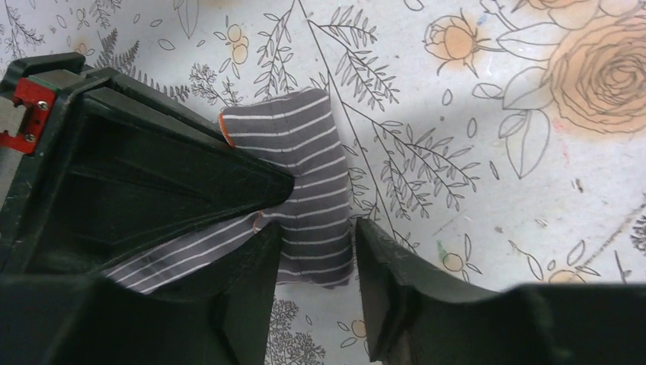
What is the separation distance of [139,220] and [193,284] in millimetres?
69

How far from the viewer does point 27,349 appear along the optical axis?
1.16 inches

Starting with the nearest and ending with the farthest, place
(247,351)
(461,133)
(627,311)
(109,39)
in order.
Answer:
(627,311) < (247,351) < (461,133) < (109,39)

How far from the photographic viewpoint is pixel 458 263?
0.459ft

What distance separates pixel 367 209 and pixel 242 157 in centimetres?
6.1

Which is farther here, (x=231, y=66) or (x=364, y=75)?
(x=231, y=66)

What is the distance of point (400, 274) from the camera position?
81 mm

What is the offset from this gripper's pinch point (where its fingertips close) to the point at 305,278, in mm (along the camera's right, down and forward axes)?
(-7, 26, 9)

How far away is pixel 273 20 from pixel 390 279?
0.132 metres

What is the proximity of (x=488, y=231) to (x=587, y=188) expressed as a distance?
0.121ft

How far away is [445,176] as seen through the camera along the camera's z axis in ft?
0.446

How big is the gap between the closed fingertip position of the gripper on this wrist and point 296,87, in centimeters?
6.7

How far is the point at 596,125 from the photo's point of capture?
0.373 ft

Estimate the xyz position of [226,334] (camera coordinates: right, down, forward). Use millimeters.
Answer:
(-18, 28, 61)

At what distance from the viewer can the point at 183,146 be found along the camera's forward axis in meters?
0.118

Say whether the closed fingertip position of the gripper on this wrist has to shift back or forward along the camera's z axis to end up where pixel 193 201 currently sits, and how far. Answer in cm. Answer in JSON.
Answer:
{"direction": "back", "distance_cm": 2.0}

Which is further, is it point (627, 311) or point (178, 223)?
point (178, 223)

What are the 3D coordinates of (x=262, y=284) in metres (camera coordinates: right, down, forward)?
(-0.018, 0.029, 0.096)

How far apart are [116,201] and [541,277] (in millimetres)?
165

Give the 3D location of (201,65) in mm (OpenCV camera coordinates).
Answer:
(-65, -64, 173)

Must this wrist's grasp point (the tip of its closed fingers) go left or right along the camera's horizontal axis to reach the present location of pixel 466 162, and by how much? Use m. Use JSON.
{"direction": "right", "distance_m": 0.060}

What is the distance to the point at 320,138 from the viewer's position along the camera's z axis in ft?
0.449

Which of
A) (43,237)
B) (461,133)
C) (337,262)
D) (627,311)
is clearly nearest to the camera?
(627,311)

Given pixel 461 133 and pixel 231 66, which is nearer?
pixel 461 133

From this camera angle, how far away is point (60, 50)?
0.701ft

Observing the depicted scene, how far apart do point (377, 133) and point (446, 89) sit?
0.108ft

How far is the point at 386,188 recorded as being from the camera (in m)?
0.146
